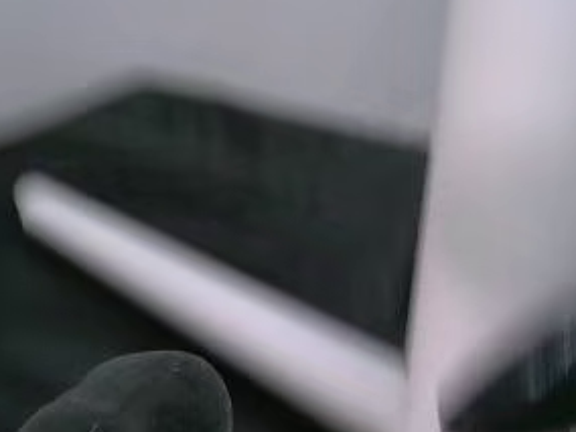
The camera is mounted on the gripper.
Estimate how far from the lens point (485, 256) is. I need it in cm.
13.4 cm
Compared with point (65, 412), is point (408, 406) closer to the camera?
No
Guess how far point (538, 211) is from the lens. I need it in cm.
12.9 cm
